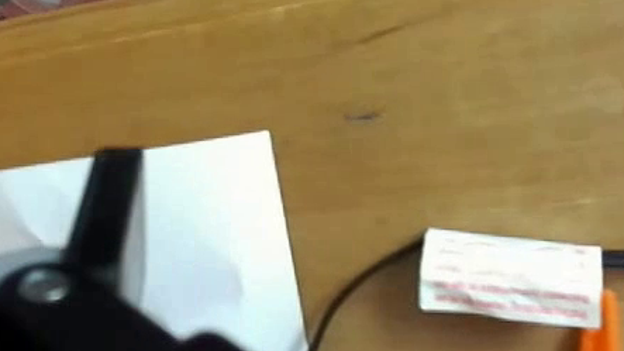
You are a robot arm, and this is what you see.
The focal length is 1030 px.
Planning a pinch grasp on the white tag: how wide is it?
I'd put it at 3.0 centimetres.
